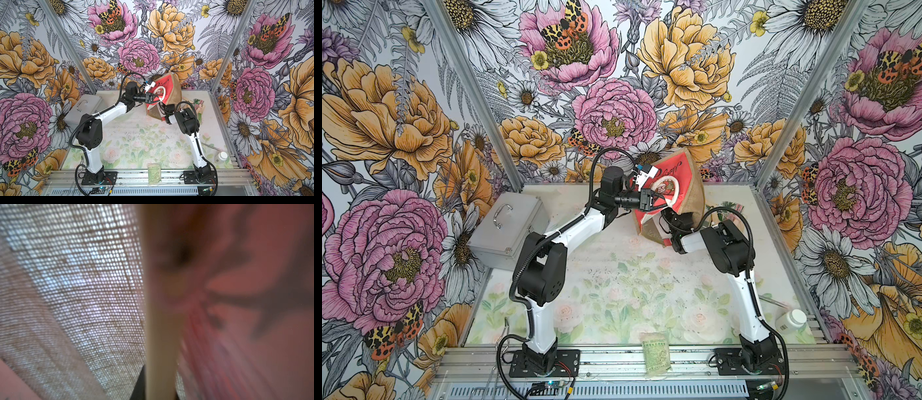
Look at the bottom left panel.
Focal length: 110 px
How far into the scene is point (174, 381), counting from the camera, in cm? It's roughly 7.2 centimeters from the lens.
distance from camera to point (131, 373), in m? 0.244 meters from the camera.
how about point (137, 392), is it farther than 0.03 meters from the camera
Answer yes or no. yes
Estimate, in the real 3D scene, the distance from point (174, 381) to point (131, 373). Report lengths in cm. approx 20.5 centimeters
